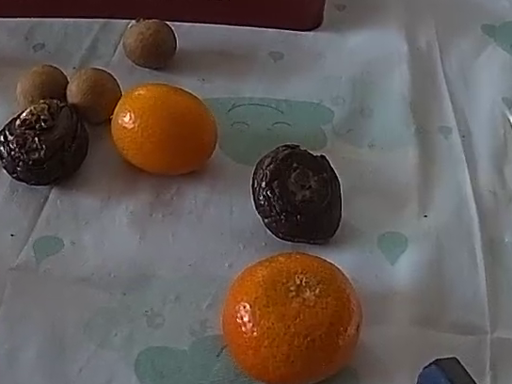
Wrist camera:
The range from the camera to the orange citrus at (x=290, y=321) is 15.6cm.
